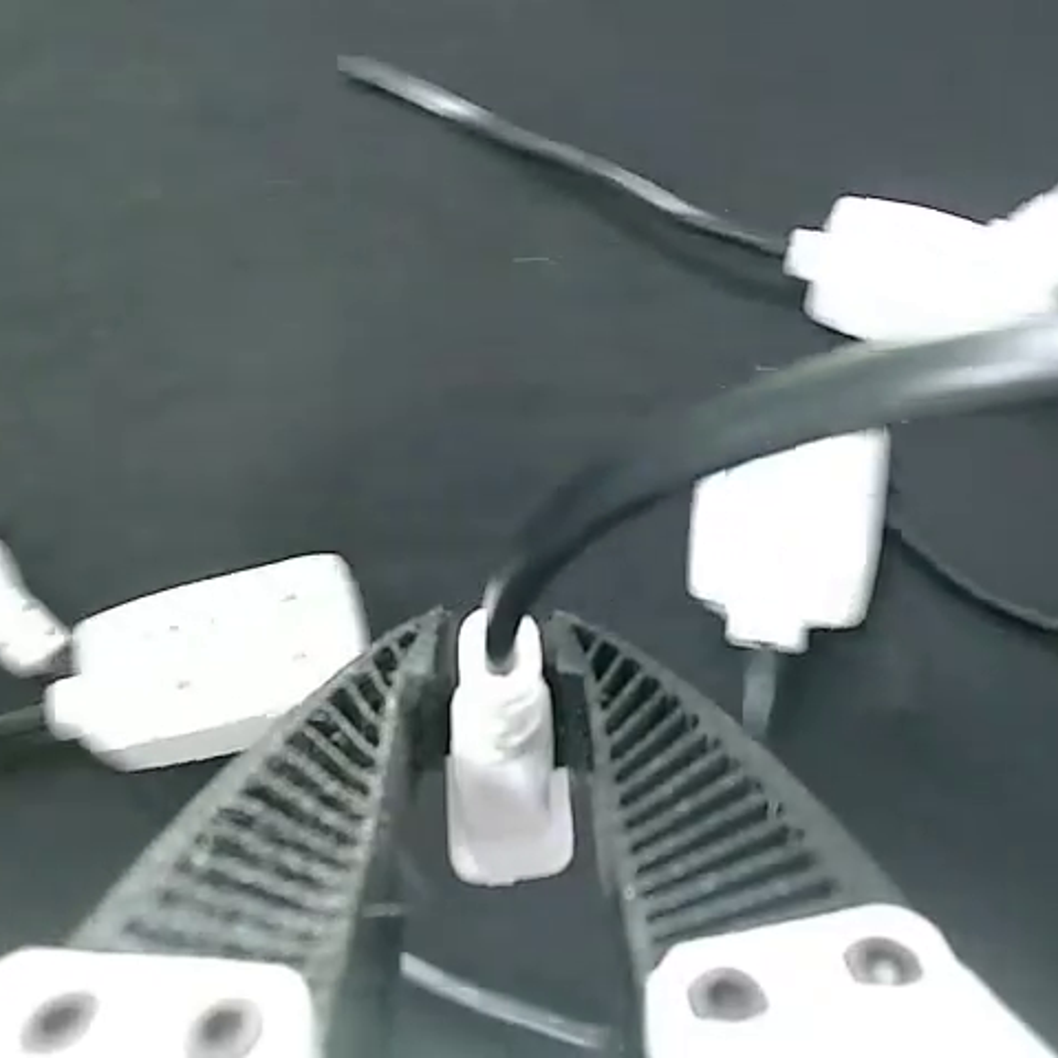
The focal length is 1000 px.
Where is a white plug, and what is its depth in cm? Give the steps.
Pixel: (503, 772)
Endpoints: (450, 743), (554, 737)
Span in pixels = sqrt((554 - 450)**2 + (743 - 737)**2) = 104 px
Real span ~ 1.3 cm
Distance = focal length * real span / span in pixels = 1000 * 1.3 / 104 = 12.5 cm
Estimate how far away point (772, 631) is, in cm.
19.2
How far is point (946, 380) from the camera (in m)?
0.056
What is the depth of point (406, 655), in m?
0.121
